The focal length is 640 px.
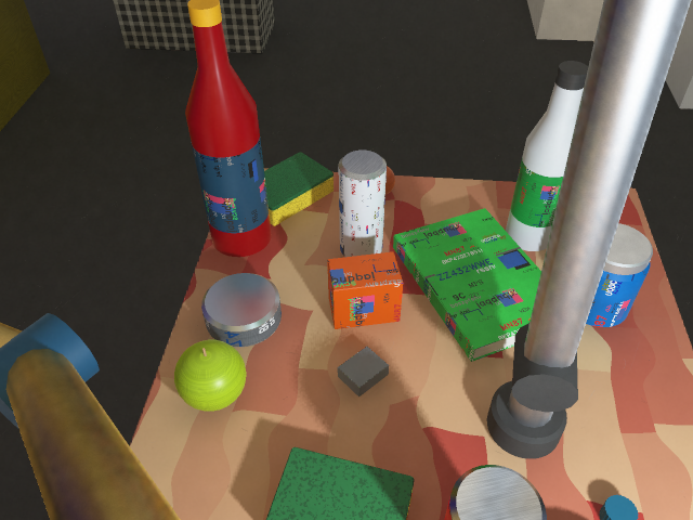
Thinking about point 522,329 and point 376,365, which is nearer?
point 522,329

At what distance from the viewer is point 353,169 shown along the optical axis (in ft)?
2.267

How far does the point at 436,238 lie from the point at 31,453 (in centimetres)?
52.6

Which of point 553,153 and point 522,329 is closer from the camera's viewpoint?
point 522,329

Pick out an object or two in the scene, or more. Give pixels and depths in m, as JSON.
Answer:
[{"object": "can", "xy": [242, 309], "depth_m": 0.680}, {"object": "bottle", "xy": [546, 161], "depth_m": 0.699}, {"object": "book", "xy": [472, 278], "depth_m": 0.729}]

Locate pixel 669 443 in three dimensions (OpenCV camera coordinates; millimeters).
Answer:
(306, 174, 606)

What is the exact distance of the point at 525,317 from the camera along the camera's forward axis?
2.256 ft

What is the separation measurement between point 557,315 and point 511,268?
271 mm

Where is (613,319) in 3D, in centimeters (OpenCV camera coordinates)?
(28.8, 6.4, 68.9)

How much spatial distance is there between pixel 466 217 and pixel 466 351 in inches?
7.83

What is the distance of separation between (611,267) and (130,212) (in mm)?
1467

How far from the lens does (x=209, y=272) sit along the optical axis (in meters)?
0.768

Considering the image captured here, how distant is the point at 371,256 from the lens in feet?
2.280

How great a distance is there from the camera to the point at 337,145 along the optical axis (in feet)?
6.670

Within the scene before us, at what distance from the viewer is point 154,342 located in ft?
4.842

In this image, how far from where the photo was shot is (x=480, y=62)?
241.3cm

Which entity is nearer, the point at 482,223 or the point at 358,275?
the point at 358,275

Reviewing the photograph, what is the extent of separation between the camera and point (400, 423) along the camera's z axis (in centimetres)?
62.2
